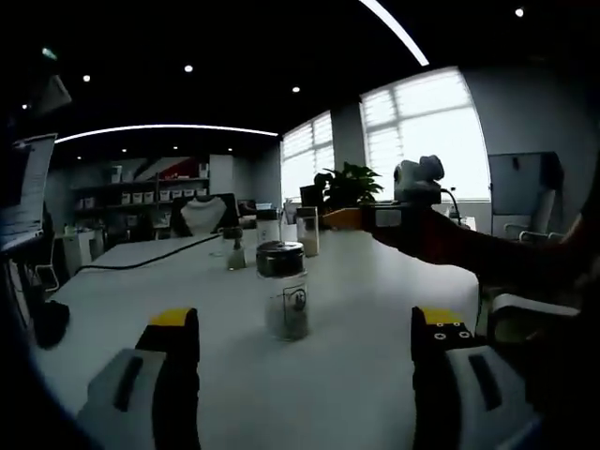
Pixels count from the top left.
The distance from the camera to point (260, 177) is 5.22 meters.
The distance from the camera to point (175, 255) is 0.51 meters.
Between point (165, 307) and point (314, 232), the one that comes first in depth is point (165, 307).
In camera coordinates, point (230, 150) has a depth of 5.05 meters.
